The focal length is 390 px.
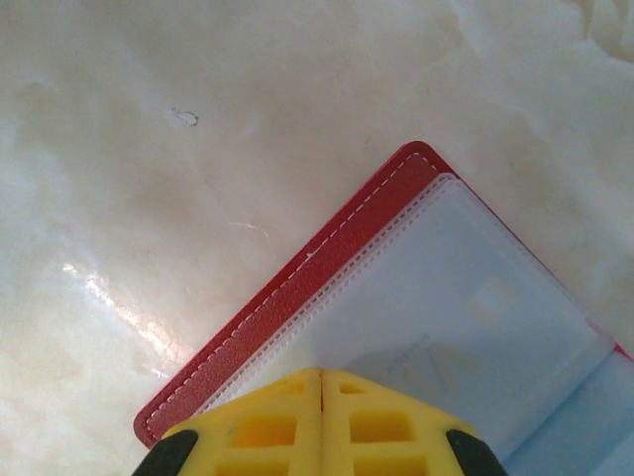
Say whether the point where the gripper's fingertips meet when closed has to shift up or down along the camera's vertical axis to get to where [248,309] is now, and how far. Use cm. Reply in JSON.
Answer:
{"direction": "up", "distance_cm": 1.8}

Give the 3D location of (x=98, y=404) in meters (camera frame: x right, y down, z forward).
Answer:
(-0.058, 0.043, 0.102)

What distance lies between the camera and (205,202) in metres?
0.103

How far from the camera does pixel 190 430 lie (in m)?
0.063

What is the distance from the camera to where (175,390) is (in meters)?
0.101

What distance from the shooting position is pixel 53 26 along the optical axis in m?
0.102

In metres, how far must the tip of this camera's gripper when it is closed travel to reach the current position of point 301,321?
0.017

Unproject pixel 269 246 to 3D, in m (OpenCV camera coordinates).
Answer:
(-0.012, 0.001, 0.103)

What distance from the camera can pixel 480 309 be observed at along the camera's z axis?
0.305 feet

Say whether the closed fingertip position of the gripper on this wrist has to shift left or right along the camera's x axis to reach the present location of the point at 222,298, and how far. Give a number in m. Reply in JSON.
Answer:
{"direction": "left", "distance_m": 0.026}

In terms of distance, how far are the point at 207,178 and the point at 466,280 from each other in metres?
0.070

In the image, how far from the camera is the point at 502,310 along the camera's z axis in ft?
0.305

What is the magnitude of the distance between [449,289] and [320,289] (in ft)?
0.101

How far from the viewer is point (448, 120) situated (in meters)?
0.104

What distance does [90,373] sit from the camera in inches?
4.02

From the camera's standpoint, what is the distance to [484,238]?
0.094 m

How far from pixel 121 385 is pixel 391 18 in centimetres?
12.1

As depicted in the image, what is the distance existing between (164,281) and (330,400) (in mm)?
55

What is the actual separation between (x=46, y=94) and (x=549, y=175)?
0.136m

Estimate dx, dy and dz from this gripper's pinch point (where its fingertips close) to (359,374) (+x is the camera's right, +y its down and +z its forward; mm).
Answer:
(9, -4, 0)

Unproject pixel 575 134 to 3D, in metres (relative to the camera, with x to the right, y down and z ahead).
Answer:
(0.070, -0.029, 0.104)

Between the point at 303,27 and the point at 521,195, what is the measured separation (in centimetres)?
7.4
